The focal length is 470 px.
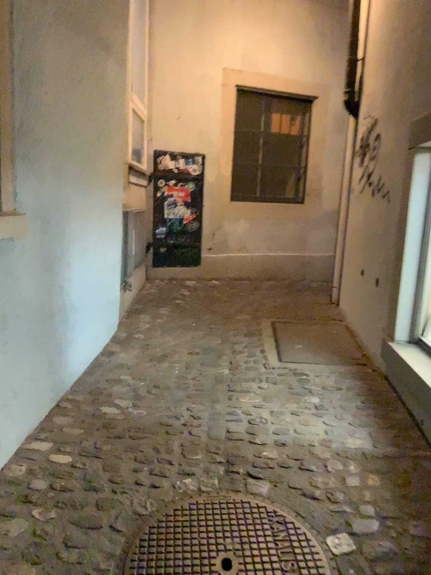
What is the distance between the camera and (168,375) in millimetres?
2982

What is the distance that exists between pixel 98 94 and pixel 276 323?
2.24 m

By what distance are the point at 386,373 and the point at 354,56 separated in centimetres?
246

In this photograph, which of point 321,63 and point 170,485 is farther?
point 321,63

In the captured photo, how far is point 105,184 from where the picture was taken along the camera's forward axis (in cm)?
314

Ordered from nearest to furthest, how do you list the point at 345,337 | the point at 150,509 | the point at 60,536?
the point at 60,536 < the point at 150,509 < the point at 345,337

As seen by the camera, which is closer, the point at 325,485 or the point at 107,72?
the point at 325,485

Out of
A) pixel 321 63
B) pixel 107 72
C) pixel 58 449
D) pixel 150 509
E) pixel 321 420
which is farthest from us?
pixel 321 63

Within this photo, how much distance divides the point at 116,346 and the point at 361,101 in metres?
2.68

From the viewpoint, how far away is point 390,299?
2912 mm

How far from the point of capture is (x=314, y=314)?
169 inches

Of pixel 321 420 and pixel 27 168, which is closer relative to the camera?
pixel 27 168

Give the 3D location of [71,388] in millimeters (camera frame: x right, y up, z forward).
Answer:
(-810, -609, 2691)

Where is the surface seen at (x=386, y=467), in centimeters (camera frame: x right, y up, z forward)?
(76, -82, 209)

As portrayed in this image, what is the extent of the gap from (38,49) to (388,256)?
7.39 feet

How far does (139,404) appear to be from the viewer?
2.59 m

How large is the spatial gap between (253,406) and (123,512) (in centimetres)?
103

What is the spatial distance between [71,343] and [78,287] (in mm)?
328

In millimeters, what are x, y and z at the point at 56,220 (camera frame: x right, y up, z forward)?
(-802, 309, 2402)

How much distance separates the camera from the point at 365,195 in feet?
11.9

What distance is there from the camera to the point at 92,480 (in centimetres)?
195

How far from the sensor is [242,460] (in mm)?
2154

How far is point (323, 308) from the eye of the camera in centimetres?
448
